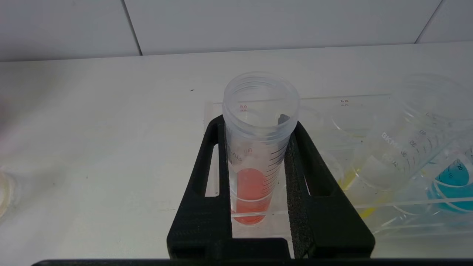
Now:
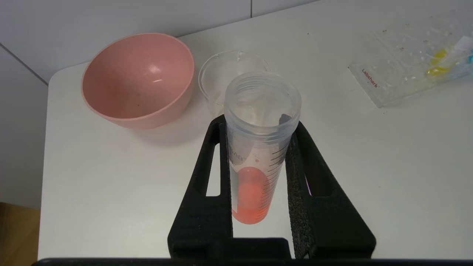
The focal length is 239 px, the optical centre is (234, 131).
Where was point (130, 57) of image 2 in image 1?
out of view
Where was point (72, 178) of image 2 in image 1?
out of view
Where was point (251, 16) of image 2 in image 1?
[141, 54]
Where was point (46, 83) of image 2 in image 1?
out of view
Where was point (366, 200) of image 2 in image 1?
out of view
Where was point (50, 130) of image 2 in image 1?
out of view
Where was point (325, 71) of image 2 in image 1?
[175, 153]
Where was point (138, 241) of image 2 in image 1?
out of view
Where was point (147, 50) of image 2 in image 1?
out of view
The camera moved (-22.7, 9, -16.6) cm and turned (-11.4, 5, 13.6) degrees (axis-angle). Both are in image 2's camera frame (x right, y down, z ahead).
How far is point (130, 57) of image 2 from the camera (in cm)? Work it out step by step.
Same point in image 1: out of view, so can't triangulate
Depth ≈ 36.2 cm
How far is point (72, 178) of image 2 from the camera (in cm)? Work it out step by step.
Same point in image 1: out of view, so can't triangulate
Depth ≈ 33.6 cm
